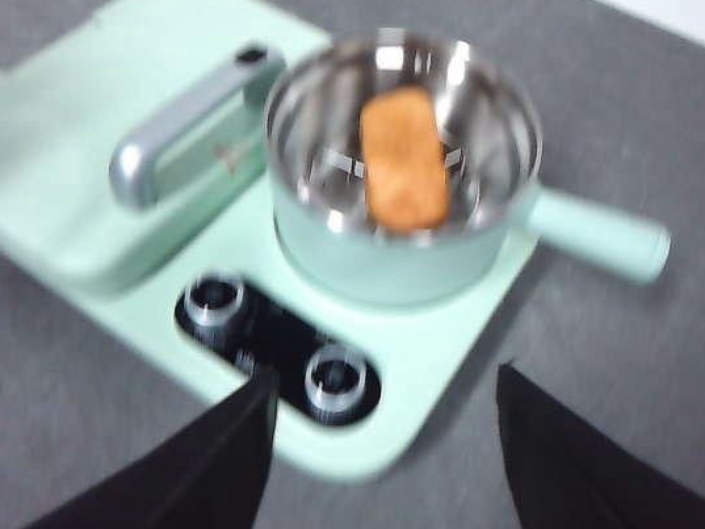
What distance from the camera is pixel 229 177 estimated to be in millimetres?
384

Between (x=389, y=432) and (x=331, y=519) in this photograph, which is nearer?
(x=389, y=432)

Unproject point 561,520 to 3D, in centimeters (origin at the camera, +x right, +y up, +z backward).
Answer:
(3.1, -3.8, -8.8)

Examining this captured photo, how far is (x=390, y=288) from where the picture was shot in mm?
335

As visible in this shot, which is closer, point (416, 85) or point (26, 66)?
point (416, 85)

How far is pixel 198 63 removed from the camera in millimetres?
418

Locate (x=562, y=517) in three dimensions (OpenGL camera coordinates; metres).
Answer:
(0.031, -0.037, -0.088)

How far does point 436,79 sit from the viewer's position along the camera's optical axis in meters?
0.362

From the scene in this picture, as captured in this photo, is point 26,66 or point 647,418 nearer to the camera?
point 647,418

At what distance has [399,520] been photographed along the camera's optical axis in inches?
14.02

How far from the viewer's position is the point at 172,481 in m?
0.082

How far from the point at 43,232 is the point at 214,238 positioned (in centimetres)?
9.4

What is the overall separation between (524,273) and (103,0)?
0.476m

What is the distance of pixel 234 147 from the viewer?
38.2 centimetres

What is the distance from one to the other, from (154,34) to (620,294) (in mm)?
394

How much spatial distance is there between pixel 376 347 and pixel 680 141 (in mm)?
369

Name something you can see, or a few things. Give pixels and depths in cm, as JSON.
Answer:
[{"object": "small steamer", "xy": [397, 239], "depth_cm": 29.0}, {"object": "orange-brown potato", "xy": [405, 158], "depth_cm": 32.2}]

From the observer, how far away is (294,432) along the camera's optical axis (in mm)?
324
